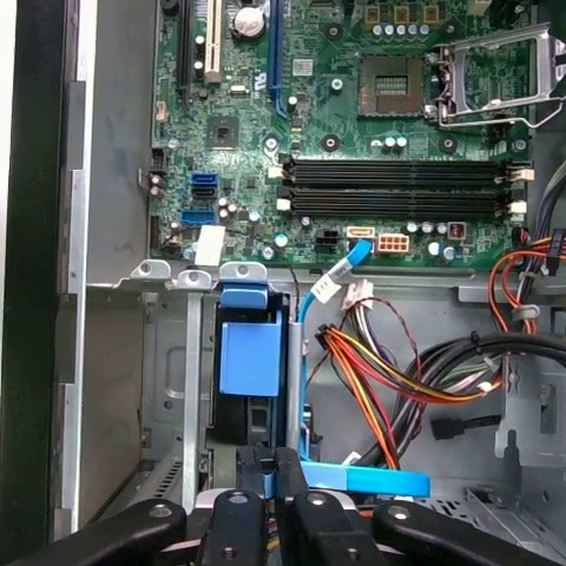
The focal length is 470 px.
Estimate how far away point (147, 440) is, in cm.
32.8
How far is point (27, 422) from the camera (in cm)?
16.0
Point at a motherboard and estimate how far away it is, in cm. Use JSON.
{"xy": [311, 130], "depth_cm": 30.9}
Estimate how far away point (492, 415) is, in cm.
30.3
